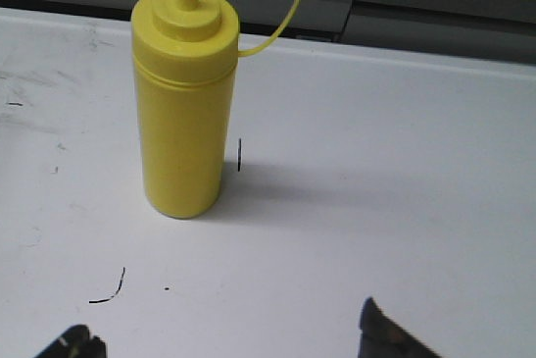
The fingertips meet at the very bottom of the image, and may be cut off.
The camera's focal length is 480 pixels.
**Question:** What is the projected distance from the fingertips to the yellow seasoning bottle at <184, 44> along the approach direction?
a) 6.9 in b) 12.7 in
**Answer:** a)

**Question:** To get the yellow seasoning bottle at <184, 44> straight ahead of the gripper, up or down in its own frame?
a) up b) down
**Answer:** a)

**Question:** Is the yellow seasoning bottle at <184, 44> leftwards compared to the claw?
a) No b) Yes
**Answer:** b)

